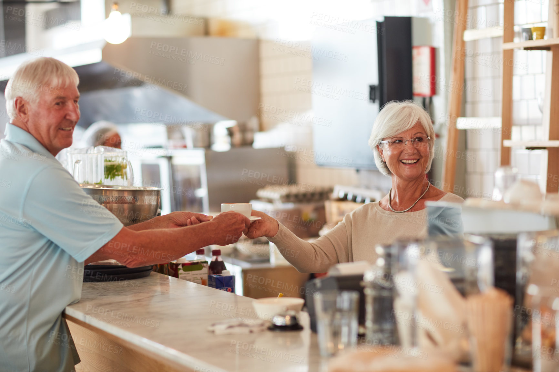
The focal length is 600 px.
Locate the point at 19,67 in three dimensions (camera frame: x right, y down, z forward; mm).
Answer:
(-929, -423, 2125)

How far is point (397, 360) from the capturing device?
1023 mm

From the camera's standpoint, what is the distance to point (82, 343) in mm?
2248

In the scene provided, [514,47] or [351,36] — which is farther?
[351,36]

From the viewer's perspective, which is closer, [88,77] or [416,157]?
[416,157]

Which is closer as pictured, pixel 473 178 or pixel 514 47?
pixel 514 47

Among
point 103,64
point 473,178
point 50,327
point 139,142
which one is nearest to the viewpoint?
point 50,327

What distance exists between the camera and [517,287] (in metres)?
1.29

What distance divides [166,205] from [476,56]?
3.20 metres

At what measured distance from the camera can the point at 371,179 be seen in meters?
4.89

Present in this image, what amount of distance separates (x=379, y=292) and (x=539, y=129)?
281 centimetres

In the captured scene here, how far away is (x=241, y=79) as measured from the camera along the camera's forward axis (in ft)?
20.1

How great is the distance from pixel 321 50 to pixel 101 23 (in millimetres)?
3175

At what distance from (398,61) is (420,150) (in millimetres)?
1713

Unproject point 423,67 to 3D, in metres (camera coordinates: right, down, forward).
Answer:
(1.01, -0.84, 4.19)

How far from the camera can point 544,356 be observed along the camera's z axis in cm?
113

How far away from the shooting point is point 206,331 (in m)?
1.65

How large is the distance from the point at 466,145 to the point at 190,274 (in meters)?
2.38

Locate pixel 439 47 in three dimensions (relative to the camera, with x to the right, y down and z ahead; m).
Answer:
(1.13, -0.98, 4.21)

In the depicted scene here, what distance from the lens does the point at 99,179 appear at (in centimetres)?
306

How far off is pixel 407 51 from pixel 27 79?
9.21ft

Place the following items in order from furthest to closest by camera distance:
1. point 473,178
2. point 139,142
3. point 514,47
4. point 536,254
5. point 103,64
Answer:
point 139,142 > point 103,64 > point 473,178 > point 514,47 > point 536,254

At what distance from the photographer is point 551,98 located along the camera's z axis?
3.06m
